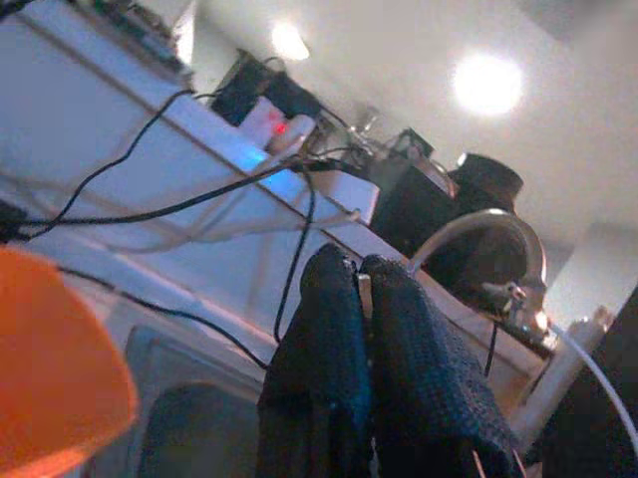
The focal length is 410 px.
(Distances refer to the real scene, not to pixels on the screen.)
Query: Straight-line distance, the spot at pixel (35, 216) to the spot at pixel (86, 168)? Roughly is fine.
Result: 7cm
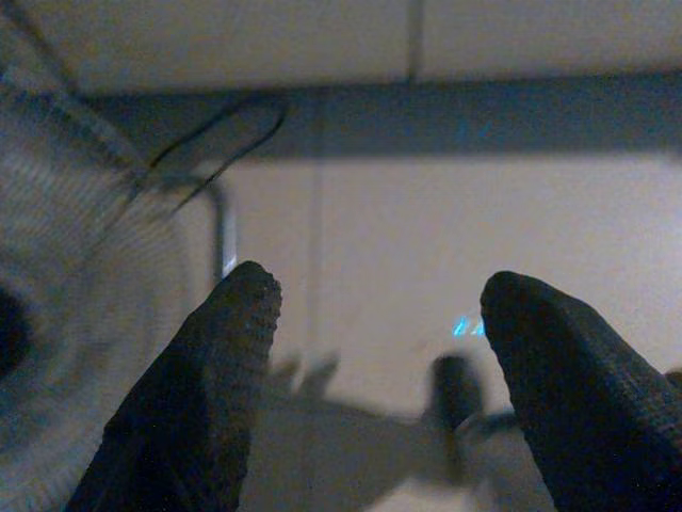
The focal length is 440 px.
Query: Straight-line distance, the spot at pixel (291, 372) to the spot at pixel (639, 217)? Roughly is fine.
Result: 57cm
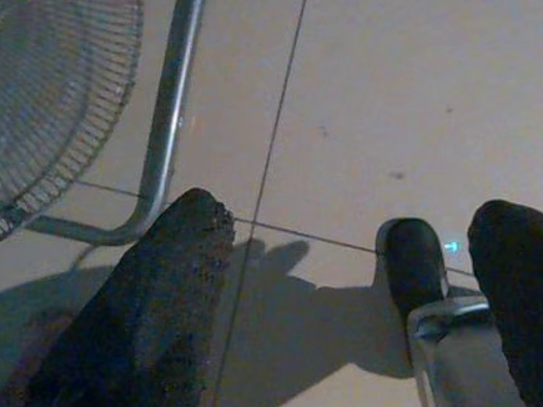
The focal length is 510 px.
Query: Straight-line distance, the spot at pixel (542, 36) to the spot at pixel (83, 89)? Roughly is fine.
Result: 52cm
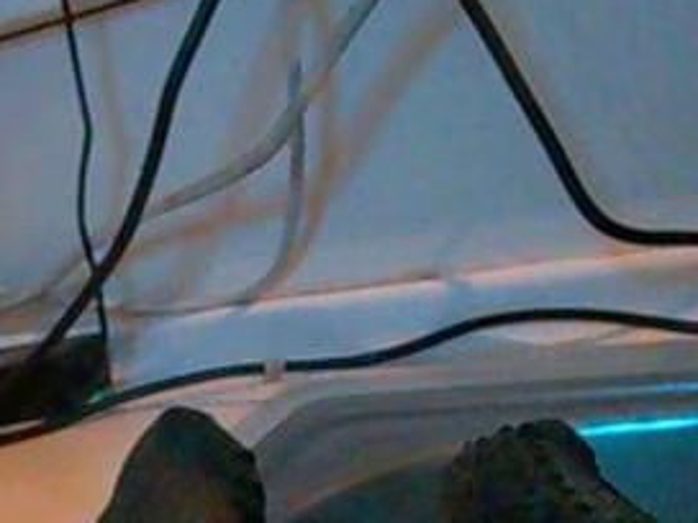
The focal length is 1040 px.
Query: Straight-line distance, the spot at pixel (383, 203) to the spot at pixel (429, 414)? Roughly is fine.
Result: 12cm
